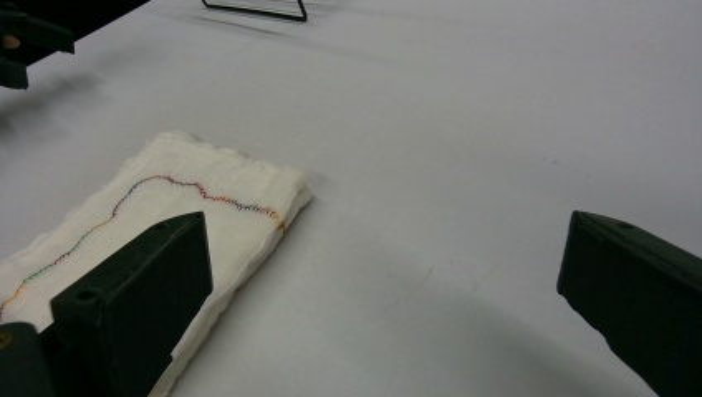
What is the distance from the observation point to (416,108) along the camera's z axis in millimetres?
218

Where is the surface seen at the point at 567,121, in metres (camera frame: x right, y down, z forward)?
(0.110, -0.039, 0.181)

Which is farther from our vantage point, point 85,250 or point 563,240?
point 85,250

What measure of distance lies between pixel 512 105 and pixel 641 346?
0.519ft

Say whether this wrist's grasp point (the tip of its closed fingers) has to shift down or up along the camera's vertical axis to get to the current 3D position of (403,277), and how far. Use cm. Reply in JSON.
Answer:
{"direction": "down", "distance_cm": 2.6}

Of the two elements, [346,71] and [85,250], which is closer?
[85,250]

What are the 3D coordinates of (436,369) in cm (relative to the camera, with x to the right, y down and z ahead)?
(3.0, 5.9, 12.4)

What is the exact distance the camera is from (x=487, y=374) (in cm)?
11.8

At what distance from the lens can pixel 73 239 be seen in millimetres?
198

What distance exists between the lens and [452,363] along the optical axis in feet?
0.406

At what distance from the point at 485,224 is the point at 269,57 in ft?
0.811

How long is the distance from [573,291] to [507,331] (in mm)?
50

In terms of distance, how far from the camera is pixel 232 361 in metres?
0.144

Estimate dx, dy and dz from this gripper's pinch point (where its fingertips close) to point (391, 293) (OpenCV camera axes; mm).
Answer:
(8, 32, 34)

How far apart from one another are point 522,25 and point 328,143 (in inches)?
6.28

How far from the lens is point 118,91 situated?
35.4 cm

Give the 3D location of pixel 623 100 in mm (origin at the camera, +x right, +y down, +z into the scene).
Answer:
(138, -50, 180)

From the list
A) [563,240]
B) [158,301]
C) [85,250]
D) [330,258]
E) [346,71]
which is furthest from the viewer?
[346,71]

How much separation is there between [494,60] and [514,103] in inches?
1.85

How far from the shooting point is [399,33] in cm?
28.3

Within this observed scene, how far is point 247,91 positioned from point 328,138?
0.344ft

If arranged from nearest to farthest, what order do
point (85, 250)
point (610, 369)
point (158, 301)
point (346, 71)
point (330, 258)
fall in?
point (158, 301) < point (610, 369) < point (330, 258) < point (85, 250) < point (346, 71)

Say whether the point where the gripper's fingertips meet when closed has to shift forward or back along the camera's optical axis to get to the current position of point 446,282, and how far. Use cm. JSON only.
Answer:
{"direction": "forward", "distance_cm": 3.1}

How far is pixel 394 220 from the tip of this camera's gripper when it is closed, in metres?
0.058

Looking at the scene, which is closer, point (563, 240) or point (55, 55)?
point (563, 240)

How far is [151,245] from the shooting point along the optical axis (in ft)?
0.241

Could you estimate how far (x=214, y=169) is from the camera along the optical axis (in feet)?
0.674
